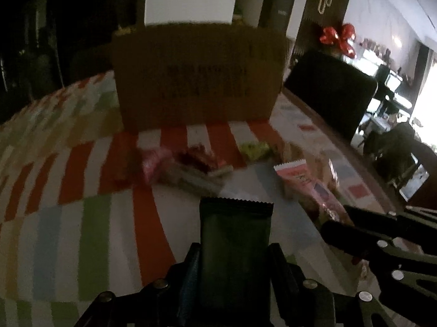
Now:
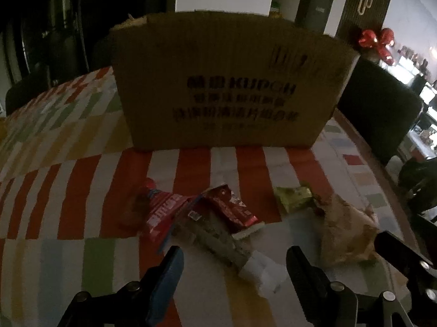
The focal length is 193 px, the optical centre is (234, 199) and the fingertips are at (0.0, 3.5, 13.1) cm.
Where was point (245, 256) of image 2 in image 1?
[220, 186]
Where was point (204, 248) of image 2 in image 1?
[186, 186]
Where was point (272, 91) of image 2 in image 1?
[230, 73]
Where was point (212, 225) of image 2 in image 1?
[192, 169]
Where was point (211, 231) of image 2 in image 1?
[191, 173]
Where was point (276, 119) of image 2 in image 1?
[235, 94]
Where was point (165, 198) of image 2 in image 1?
[154, 150]
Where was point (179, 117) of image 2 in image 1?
[161, 98]
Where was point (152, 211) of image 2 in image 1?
[144, 158]
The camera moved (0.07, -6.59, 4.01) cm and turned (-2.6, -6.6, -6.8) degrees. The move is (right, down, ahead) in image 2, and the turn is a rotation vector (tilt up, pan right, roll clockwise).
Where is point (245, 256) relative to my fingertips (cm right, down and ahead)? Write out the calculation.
Same point in image 1: (220, 186)
Lens distortion: small
With the camera's turn undone = (220, 186) rotated by (2.6, 6.6, 6.8) degrees = (244, 177)
Disparity in y = 177 - 256 = -79 px
Pixels from centre = 177 - 199 = -22 px
Depth = (focal length * move down - pixels from centre * move ahead) / disparity = (193 * (-6.59) - (-22) * 4.01) / (-79) = (-1271.87 - (-88.22)) / (-79) = -1183.65 / (-79) = 15.0 cm
Right of the camera = (x - centre x) * depth / focal length = (245 - 234) * 15.0 / 193 = 0.9 cm
Down from the camera = (y - centre y) * depth / focal length = (256 - 199) * 15.0 / 193 = 4.4 cm
From the fingertips = (right, down, depth) - fingertips = (0.9, 4.4, 15.0) - (0.0, 3.5, 13.1) = (0.9, 0.9, 1.9) cm
Would closing now pinch that exact spot? maybe
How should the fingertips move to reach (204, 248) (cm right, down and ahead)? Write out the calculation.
Same point in image 1: (186, 186)
Lens distortion: small
With the camera's turn undone = (186, 186) rotated by (2.6, 6.6, 6.8) degrees = (211, 173)
Disparity in y = 173 - 248 = -75 px
Pixels from centre = 173 - 199 = -26 px
Depth = (focal length * move down - pixels from centre * move ahead) / disparity = (193 * (-6.59) - (-26) * 4.01) / (-75) = (-1271.87 - (-104.26)) / (-75) = -1167.61 / (-75) = 15.6 cm
Right of the camera: about -2.6 cm
Down from the camera: about 4.1 cm
From the fingertips = (right, down, depth) - fingertips = (-2.6, 4.1, 15.6) - (0.0, 3.5, 13.1) = (-2.6, 0.6, 2.5) cm
Would closing now pinch that exact spot? no
